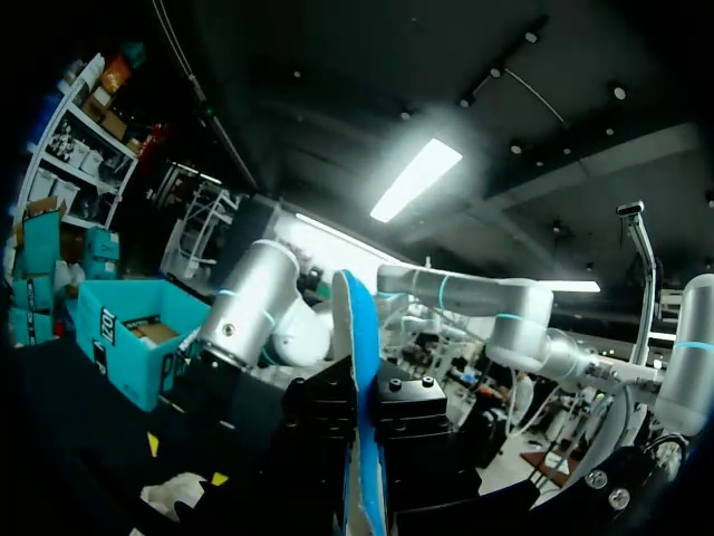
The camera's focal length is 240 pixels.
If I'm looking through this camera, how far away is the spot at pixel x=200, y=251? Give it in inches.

126.3 inches

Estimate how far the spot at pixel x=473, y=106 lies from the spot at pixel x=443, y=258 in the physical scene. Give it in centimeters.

372.3 centimeters

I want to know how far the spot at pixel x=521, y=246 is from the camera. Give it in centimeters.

323.6 centimeters

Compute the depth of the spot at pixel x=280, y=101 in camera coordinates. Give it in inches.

91.1 inches

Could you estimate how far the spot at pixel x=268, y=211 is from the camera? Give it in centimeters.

174.0 centimeters

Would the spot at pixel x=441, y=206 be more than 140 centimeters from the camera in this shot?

yes

